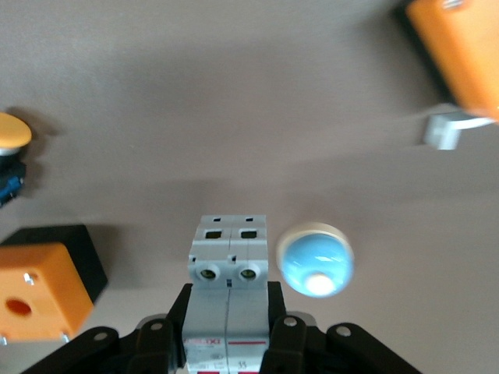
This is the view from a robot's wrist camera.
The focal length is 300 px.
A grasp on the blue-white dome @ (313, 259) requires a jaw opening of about 6.5 cm.
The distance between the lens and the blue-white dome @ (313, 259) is 24.2 cm.
